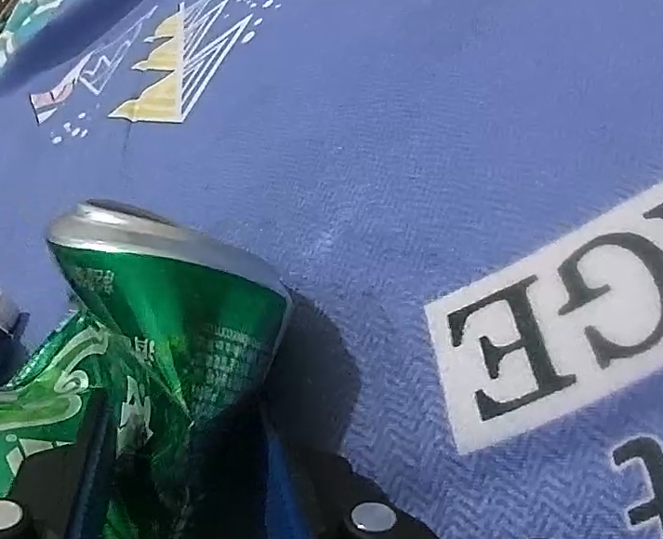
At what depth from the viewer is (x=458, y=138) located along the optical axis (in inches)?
5.81

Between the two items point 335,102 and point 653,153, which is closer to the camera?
point 653,153

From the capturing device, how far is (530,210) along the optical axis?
0.409ft

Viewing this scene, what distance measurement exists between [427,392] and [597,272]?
0.043 meters

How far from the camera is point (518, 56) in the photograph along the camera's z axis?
150mm

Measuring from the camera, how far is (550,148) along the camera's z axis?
0.425ft

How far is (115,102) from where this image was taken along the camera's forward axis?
0.303m

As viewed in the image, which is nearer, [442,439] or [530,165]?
[442,439]

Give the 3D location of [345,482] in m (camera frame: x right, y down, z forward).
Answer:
(0.004, 0.035, 0.093)

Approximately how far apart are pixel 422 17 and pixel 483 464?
14.6cm

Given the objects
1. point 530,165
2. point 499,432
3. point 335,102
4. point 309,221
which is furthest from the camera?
point 335,102

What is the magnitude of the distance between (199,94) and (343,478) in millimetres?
199

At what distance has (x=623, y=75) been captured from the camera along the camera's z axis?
4.98 inches

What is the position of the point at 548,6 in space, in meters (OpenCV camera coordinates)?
(0.070, -0.077, 0.153)

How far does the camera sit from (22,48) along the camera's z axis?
462mm

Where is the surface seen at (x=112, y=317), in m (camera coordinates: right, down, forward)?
(-0.046, 0.010, 0.114)

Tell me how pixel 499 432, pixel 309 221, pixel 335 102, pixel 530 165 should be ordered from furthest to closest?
1. pixel 335 102
2. pixel 309 221
3. pixel 530 165
4. pixel 499 432

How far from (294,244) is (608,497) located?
10.6 centimetres

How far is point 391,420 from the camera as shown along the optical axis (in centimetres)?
11.7

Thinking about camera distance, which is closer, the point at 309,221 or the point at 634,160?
the point at 634,160

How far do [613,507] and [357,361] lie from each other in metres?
0.066

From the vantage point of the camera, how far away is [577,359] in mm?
102
